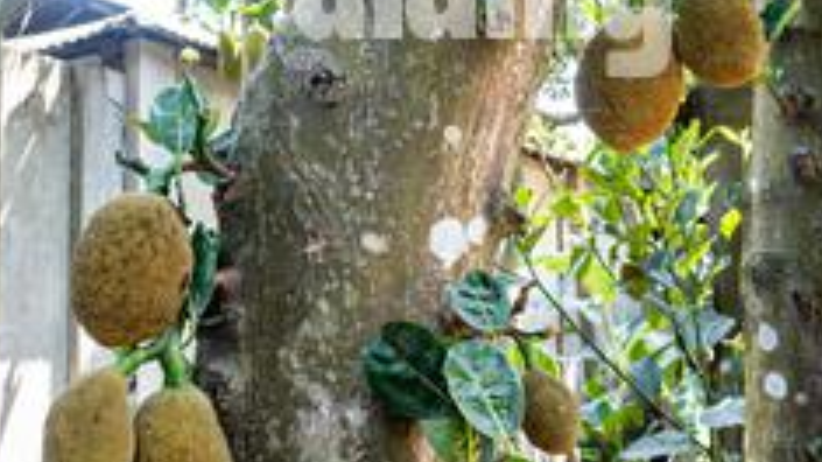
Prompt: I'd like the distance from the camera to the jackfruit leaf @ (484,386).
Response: 2.13m

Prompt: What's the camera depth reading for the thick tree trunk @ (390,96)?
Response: 2.31m

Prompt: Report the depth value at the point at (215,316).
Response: 2.23m

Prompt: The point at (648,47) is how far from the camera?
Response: 2.88m

